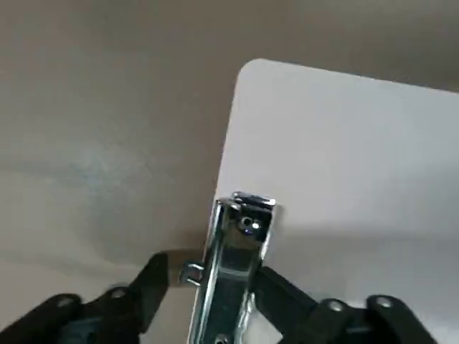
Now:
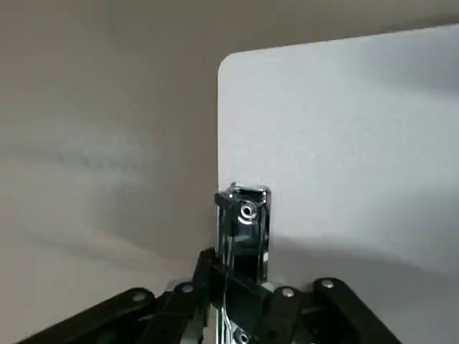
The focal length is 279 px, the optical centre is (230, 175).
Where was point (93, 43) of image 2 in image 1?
[58, 60]
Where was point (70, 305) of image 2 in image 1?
hidden
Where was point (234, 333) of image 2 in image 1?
on the gripper
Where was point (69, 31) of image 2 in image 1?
[33, 47]
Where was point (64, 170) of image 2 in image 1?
[34, 191]
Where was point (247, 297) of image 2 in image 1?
on the gripper
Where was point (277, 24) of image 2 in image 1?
[245, 36]
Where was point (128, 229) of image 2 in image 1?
[101, 251]
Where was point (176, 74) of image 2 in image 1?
[144, 90]
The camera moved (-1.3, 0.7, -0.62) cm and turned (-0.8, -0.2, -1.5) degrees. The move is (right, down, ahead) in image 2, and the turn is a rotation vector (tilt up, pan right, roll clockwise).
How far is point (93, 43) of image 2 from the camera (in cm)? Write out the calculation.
Match in image 1: (58, 60)
Lens distortion: small
With the camera's turn undone = (58, 60) rotated by (0.8, 0.2, 1.5) degrees = (61, 51)
Shift in x = 61 − 93 = -32 px
Pixels from centre = 61 − 230 = -169 px
Depth = (focal length × move right − pixels from centre × move ahead) ÷ shift = (279 × (-1.3) − (-169) × (-0.62)) ÷ (-32) = (-362.7 − 104.78) ÷ (-32) = -467.48 ÷ (-32) = 14.6 cm
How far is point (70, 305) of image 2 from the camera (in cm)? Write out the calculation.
Match in image 1: hidden, so can't triangulate
Estimated depth ≈ 18.4 cm
